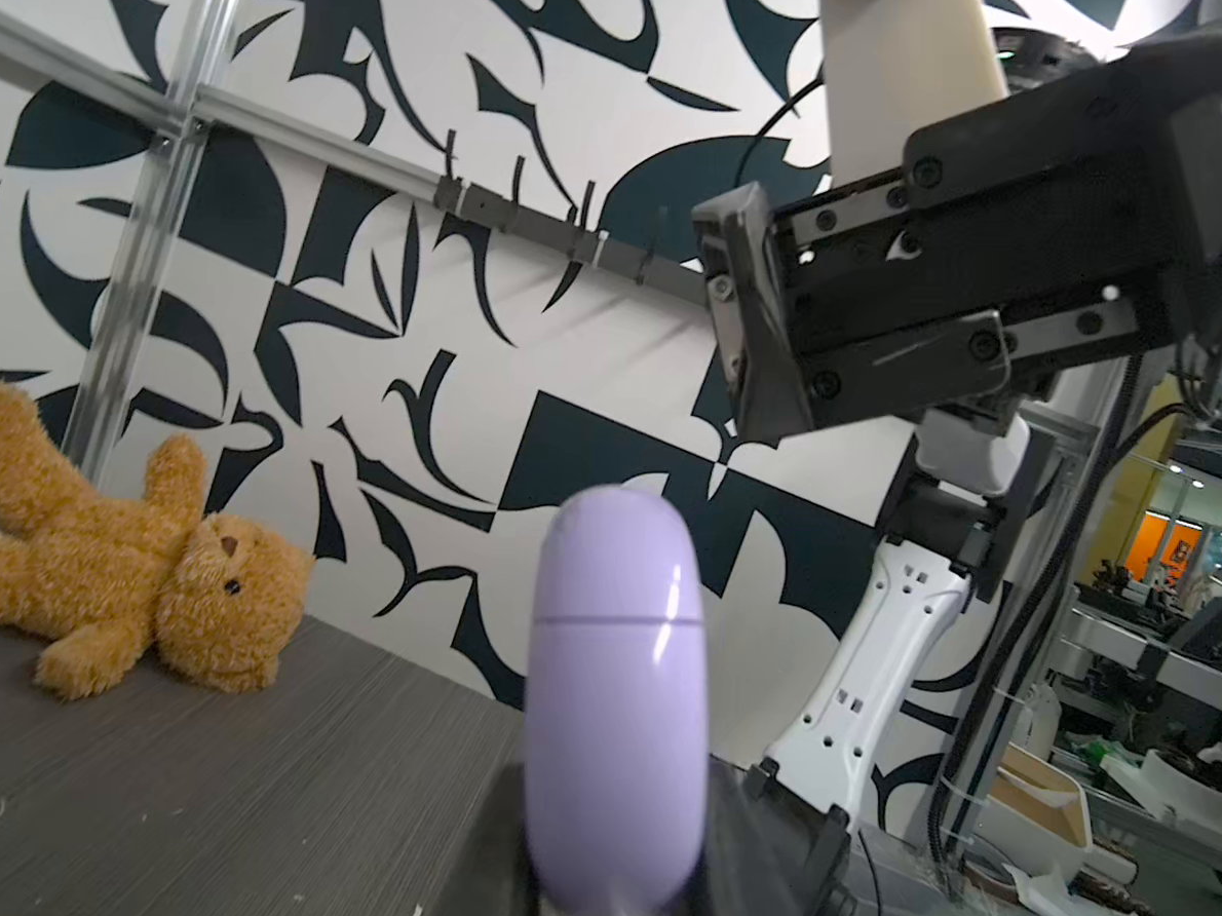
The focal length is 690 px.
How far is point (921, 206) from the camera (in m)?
0.182
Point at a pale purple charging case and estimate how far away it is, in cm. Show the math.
Position in the image: (618, 751)
Endpoints: (526, 710), (705, 710)
Span in pixels = 705 - 526 = 179 px
Physical span ~ 1.9 cm
Distance = focal length * physical span / span in pixels = 690 * 1.9 / 179 = 7.3 cm
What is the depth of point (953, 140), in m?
0.177
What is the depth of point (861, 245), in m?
0.203
